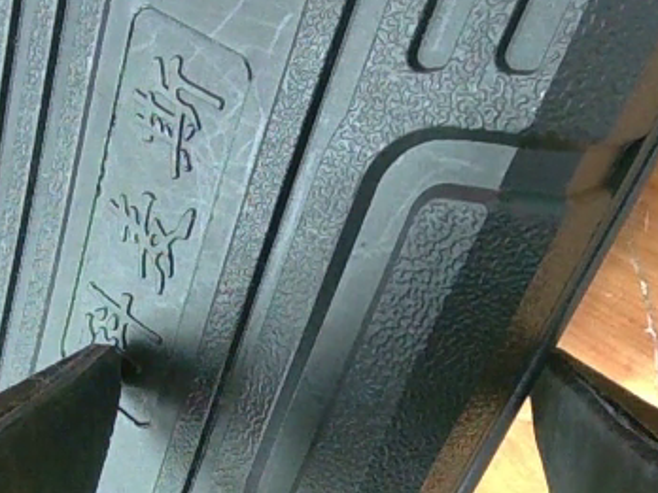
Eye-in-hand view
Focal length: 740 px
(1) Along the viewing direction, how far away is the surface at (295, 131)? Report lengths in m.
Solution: Maybe 0.118m.
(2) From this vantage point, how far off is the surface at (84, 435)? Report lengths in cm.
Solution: The depth is 13.1cm.
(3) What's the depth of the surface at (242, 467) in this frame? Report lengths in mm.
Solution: The surface at (242, 467) sits about 134mm away.
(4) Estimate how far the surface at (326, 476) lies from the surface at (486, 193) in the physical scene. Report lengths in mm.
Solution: The distance is about 56mm.
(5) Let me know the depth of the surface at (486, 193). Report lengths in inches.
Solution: Approximately 3.9in.
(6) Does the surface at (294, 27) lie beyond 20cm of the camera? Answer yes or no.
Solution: no
